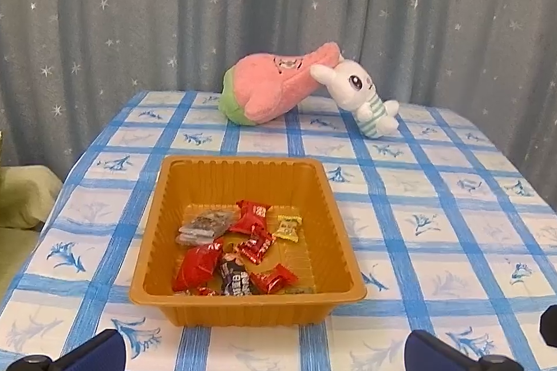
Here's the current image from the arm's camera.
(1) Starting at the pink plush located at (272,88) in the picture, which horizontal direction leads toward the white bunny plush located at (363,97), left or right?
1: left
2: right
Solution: 2: right
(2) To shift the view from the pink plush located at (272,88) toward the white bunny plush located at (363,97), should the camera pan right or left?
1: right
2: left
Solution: 1: right
